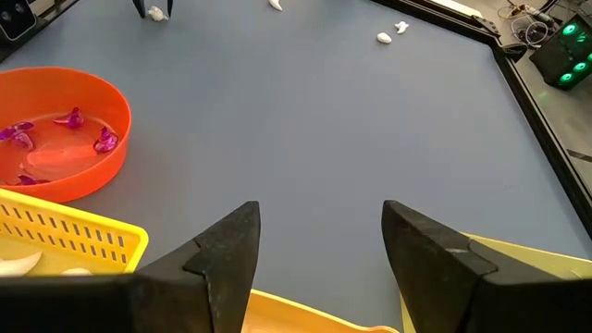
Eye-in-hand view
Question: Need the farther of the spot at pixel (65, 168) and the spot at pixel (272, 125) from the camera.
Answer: The spot at pixel (272, 125).

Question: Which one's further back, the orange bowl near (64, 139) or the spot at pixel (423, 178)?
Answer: The spot at pixel (423, 178).

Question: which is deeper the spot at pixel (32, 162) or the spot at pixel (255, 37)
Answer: The spot at pixel (255, 37).

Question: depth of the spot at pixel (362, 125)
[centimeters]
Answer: Roughly 39.5 centimetres.

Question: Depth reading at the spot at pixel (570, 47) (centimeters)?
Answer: Roughly 267.5 centimetres.

